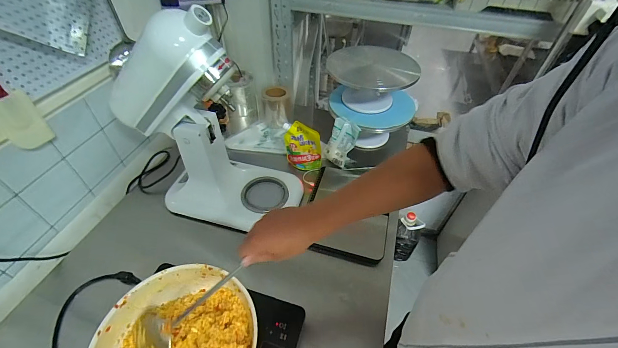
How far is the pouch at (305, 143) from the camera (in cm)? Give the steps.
Endpoints: (300, 122), (300, 170)
Actual span ≈ 15.2 cm
Apparent span = 170 - 122 = 48 px
Focal length ≈ 280 px
Distance from the camera = focal length * actual span / apparent span = 280 * 15.2 / 48 = 88.7 cm
